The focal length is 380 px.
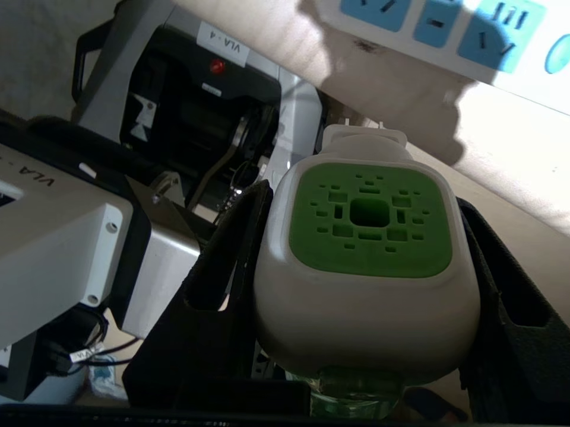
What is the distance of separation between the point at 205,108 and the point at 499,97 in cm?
66.7

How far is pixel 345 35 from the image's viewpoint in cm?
23.8

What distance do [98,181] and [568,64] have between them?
39.6 centimetres

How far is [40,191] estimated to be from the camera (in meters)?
0.363

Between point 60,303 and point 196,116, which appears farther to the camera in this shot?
point 196,116

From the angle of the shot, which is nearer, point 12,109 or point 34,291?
point 34,291

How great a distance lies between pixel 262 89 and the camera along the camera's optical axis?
678 mm

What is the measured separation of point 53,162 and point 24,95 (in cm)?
86.0

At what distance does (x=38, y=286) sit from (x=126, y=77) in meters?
0.560

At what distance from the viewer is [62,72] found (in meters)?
1.045

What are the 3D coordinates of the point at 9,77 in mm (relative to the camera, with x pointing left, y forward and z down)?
(709, 1085, -352)

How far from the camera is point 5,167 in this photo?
1.231ft

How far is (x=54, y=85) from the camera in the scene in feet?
3.474

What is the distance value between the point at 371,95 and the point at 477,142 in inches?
3.01

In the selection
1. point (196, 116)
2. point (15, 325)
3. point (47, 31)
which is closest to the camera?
point (15, 325)

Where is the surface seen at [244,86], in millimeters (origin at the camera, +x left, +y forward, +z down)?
(69, 684, -220)

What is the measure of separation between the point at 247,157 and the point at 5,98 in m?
0.716

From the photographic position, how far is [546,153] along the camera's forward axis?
0.240 metres

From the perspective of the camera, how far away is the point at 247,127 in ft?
2.708

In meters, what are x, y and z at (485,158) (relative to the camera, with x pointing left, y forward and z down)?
(-0.136, 0.250, -0.037)

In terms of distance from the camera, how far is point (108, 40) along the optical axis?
0.730 meters

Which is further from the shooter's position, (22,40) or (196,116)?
(22,40)

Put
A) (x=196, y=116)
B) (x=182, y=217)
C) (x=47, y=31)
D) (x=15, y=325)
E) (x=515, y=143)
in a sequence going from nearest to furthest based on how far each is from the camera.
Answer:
(x=515, y=143) → (x=15, y=325) → (x=182, y=217) → (x=196, y=116) → (x=47, y=31)
